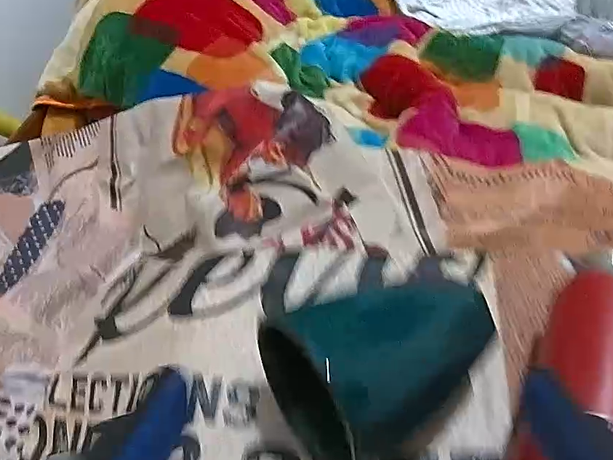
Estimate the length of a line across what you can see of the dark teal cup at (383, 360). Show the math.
Real span ~ 5.7 cm
Opposite edges: (361, 292), (409, 439)
Apparent span = sqrt((409 - 361)**2 + (439 - 292)**2) = 155 px
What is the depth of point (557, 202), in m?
0.41
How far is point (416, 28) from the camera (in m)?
0.65
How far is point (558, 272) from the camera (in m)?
0.26
